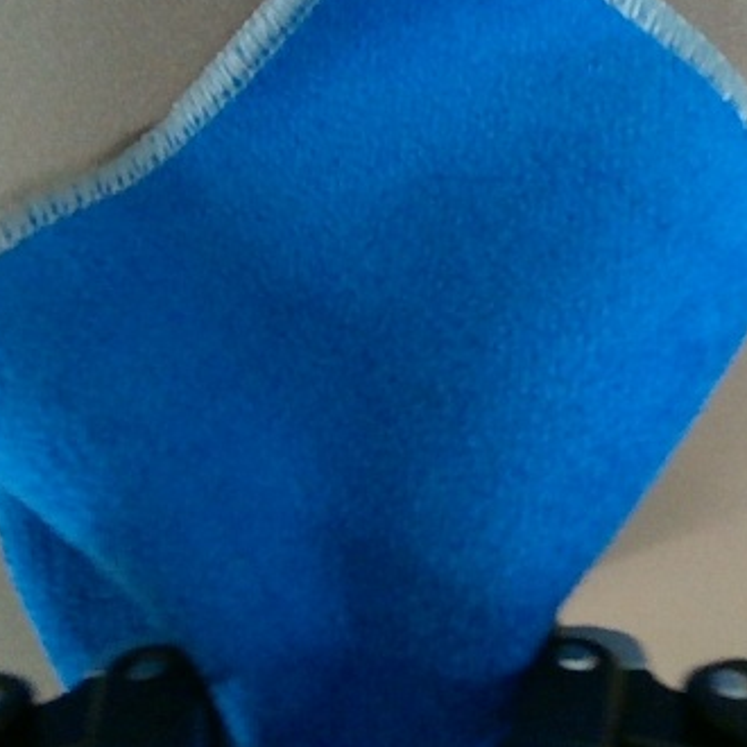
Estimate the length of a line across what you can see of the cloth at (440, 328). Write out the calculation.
Physical size ≈ 14.4 cm
Edge pixels: (52, 660), (734, 78)
Size in the image = √((734 - 52)² + (660 - 78)²) = 897 px
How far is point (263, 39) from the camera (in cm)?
13.7
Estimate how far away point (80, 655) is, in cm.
13.4
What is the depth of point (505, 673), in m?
0.115
